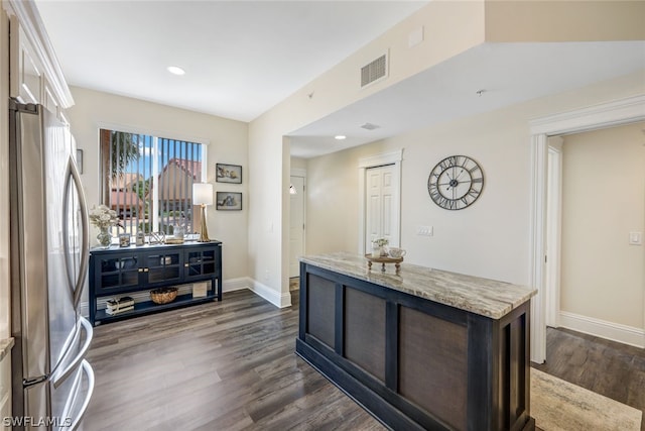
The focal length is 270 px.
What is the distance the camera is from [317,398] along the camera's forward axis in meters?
2.08

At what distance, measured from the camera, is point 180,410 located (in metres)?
1.94

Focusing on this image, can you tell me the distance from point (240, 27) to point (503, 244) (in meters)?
3.27

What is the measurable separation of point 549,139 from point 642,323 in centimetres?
214

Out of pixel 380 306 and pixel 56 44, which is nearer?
pixel 380 306

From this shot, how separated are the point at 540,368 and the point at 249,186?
447cm

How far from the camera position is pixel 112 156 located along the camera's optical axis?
3.75 m

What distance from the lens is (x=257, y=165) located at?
4559mm

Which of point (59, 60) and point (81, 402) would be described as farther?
point (59, 60)

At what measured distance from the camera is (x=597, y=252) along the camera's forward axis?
10.3 ft

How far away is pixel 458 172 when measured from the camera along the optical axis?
323 centimetres

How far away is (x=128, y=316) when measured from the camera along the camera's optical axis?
346 cm

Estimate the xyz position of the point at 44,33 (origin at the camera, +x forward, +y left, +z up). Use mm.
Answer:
(1654, 1686, 1101)

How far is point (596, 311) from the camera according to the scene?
313cm

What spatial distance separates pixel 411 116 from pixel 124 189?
3.93 m

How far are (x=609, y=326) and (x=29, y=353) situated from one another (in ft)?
15.9

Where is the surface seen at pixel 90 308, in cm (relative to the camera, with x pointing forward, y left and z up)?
(321, 274, -109)

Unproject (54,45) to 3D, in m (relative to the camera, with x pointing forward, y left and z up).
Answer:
(2.63, 2.59, 1.64)

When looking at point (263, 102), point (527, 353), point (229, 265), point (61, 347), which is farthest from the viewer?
point (229, 265)

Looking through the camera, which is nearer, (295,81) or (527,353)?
(527,353)

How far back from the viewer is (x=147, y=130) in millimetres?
3934

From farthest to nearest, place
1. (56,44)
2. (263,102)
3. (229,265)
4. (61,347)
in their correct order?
1. (229,265)
2. (263,102)
3. (56,44)
4. (61,347)

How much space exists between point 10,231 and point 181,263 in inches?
113
